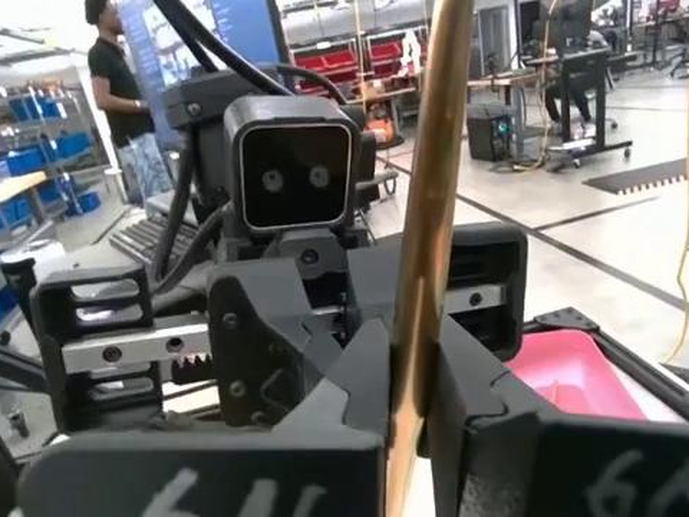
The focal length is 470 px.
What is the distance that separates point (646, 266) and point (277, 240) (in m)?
2.905

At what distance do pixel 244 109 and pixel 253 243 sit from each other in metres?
0.054

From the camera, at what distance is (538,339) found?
53.8cm

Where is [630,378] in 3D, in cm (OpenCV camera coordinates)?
(32.9, 13.8, 53.0)

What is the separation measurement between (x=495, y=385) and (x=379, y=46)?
5.687 metres

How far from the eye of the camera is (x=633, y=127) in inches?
201.23

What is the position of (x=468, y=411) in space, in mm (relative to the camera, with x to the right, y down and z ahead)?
(17, 21, 64)

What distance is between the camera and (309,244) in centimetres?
18.4

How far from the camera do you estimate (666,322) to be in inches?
81.77

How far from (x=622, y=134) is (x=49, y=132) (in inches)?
237.11

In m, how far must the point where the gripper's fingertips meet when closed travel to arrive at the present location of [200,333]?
0.089

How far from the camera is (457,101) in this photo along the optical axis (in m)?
0.081

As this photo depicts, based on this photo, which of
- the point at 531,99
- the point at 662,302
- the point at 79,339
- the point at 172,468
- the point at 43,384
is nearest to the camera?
the point at 172,468

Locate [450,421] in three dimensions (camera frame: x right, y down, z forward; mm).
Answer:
(16, 25, 72)

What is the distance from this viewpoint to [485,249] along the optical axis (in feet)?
0.645

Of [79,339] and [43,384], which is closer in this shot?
[79,339]

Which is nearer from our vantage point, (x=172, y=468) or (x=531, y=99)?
(x=172, y=468)

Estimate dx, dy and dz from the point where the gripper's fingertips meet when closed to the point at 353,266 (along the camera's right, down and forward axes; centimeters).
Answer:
(-0.7, -1.6, 7.1)

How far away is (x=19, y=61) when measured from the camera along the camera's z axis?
4598 mm

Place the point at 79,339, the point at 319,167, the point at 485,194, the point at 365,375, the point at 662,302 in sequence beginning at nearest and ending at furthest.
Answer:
the point at 365,375, the point at 79,339, the point at 319,167, the point at 662,302, the point at 485,194

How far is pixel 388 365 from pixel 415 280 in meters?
0.016

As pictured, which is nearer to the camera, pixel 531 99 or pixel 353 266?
pixel 353 266

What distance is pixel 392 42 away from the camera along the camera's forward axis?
206.44 inches

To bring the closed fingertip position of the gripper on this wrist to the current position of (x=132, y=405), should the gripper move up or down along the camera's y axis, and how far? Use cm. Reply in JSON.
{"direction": "down", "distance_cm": 3.5}

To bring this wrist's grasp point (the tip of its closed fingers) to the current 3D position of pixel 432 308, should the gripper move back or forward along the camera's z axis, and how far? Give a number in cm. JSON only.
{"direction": "back", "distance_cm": 2.2}

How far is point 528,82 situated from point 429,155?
531.0 cm

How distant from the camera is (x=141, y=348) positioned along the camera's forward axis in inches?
6.48
